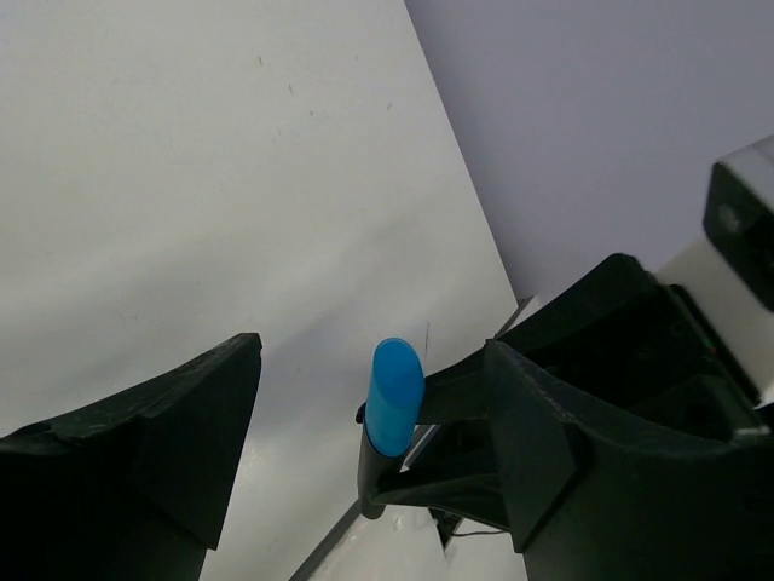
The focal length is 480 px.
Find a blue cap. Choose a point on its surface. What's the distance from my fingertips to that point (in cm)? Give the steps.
Where the fingertips would meet: at (367, 348), depth ~ 14.9 cm
Blue cap: at (396, 392), depth ~ 15.2 cm
Ahead = object depth - fingertip depth = 15.2 - 14.9 = 0.3 cm
Right of the fingertips ~ 0.9 cm
Down from the fingertips ~ 1.5 cm
Distance = sqrt(ahead**2 + right**2 + down**2) = sqrt(0.3**2 + 0.9**2 + 1.5**2) = 1.8 cm
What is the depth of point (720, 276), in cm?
16.0
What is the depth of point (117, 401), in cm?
9.1
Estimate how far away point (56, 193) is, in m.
0.30
